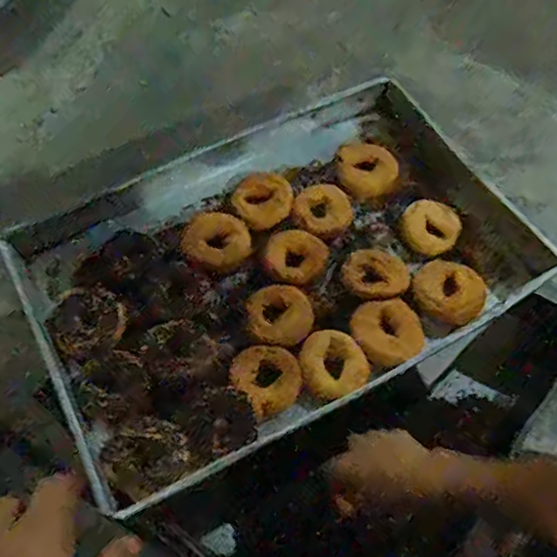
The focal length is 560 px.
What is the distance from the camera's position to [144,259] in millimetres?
752

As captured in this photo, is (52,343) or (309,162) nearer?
(52,343)

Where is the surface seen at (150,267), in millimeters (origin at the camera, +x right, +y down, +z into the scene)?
(-170, -15, 747)

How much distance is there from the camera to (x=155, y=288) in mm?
729

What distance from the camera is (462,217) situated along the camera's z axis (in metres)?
0.778

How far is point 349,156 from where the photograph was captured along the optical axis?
835 millimetres

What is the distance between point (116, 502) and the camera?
0.583 meters

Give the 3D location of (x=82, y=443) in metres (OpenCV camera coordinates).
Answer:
(-0.215, 0.181, 0.615)

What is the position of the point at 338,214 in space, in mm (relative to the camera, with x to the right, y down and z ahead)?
(86, -91, 795)

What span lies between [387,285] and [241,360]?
0.702ft

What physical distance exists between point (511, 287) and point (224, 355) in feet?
1.299

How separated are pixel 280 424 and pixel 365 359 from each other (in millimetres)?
131

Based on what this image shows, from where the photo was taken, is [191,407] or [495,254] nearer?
[191,407]

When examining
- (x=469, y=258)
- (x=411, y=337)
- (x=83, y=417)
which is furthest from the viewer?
(x=469, y=258)

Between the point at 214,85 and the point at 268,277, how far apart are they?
0.555m

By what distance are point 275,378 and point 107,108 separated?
68.3 cm

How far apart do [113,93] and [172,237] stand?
462 millimetres

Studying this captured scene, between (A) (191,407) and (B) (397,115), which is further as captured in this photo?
(B) (397,115)

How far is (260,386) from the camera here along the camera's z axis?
0.669 metres

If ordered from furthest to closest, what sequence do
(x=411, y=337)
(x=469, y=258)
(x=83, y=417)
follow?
1. (x=469, y=258)
2. (x=411, y=337)
3. (x=83, y=417)

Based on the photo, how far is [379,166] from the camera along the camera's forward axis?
0.824m

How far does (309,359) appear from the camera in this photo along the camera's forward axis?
2.257 feet

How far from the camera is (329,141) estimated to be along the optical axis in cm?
84.9
